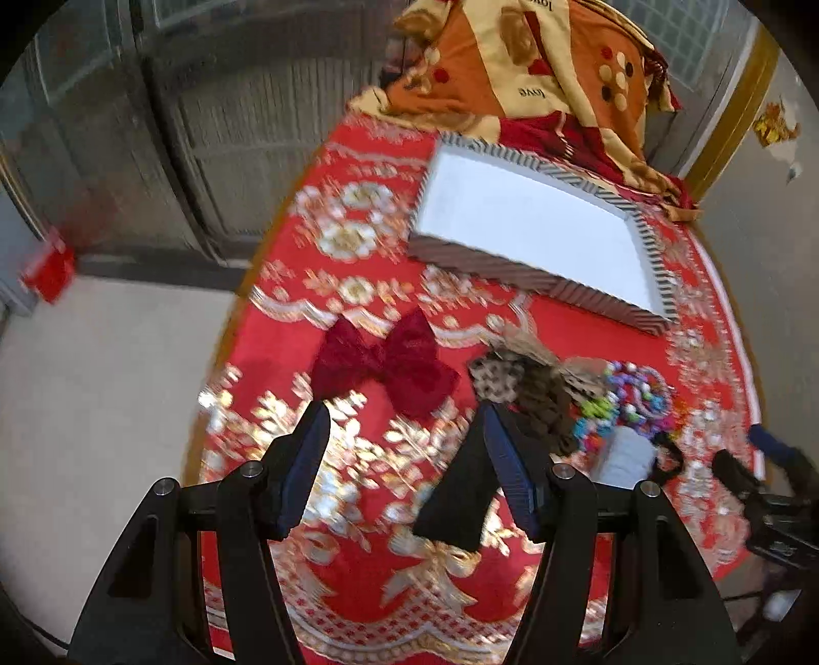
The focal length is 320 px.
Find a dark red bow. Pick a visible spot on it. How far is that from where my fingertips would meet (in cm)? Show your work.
Where the fingertips would meet: at (404, 416), depth ≈ 13.1 cm
Dark red bow: at (416, 382), depth ≈ 22.2 cm
Forward = object depth - fingertip depth = 22.2 - 13.1 = 9.1 cm
Right of the fingertips ≈ 0.8 cm
Down from the fingertips ≈ -0.1 cm
Distance = sqrt(forward^2 + right^2 + down^2) = sqrt(9.1^2 + 0.8^2 + (-0.1)^2) = 9.1 cm
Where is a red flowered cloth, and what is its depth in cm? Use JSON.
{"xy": [371, 592], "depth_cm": 16.8}
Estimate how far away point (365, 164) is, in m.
0.379
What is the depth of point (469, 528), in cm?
17.7
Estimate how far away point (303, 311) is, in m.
0.264
